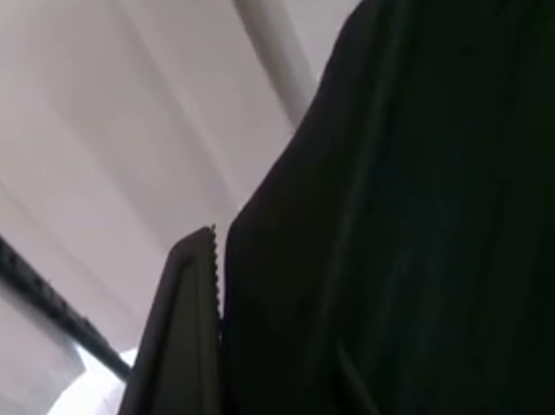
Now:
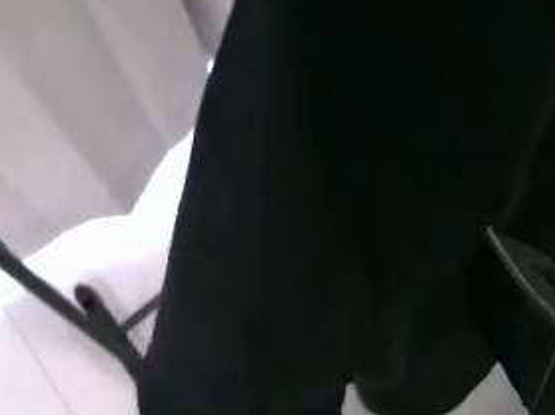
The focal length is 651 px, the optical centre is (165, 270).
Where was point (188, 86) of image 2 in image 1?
hidden
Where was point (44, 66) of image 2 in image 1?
[146, 167]
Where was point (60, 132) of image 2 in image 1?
[158, 226]
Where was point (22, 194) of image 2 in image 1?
[120, 283]
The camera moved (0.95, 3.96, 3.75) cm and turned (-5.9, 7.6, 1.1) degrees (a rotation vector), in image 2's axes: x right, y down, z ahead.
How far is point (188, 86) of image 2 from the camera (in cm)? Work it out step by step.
Match in image 1: hidden, so can't triangulate
Estimated depth ≈ 123.4 cm
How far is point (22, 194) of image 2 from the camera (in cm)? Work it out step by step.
Match in image 1: (120, 283)
Lens distortion: small
Without the rotation = (120, 283) rotated by (5.9, -7.6, -1.1) degrees = (31, 217)
Disparity in y = 217 − 194 = 23 px
Pixels from centre = 217 − 270 = -53 px
Depth = (focal length × move down − pixels from centre × move ahead) / disparity = (651 × 3.96 − (-53) × 3.75) / 23 = (2577.96 − (-198.75)) / 23 = 2776.71 / 23 = 120.7 cm
